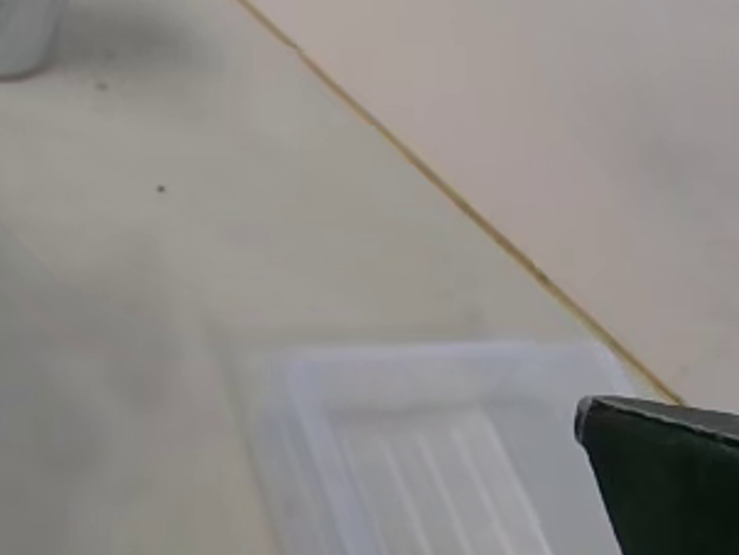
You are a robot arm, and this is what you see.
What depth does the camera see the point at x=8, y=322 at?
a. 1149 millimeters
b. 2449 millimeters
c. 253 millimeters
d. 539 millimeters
c
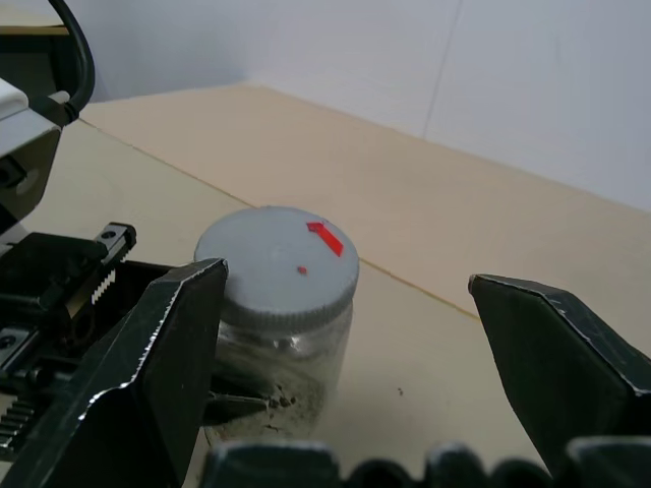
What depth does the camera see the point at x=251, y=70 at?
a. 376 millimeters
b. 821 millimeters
b
